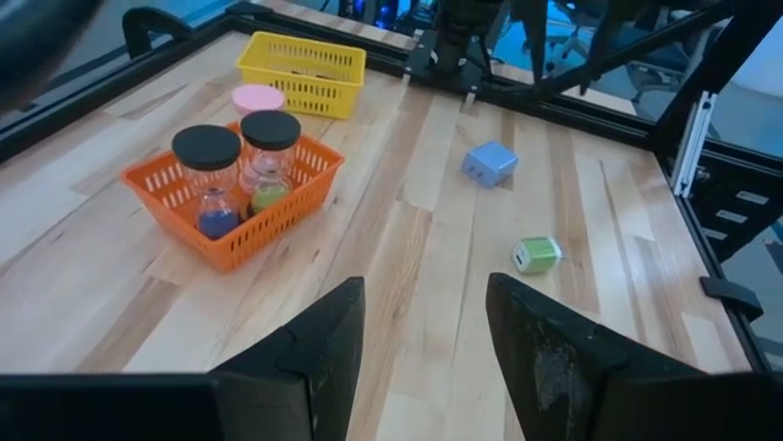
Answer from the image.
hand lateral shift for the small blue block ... 10.2 cm right
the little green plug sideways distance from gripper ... 12.5 cm right
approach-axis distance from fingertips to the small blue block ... 37.1 cm
